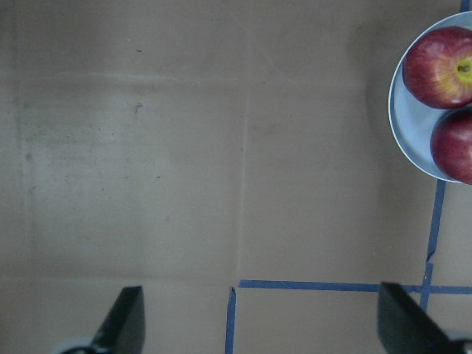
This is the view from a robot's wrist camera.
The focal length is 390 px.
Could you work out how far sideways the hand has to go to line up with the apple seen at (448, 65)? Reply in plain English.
Should be 0.190 m to the right.
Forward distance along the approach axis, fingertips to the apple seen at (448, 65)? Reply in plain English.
Estimated 0.211 m.
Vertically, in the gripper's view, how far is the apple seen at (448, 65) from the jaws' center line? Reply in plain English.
Just 0.118 m up.
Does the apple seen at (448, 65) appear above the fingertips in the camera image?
Yes.
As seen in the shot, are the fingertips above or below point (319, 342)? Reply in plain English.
In the shot, the fingertips are above point (319, 342).
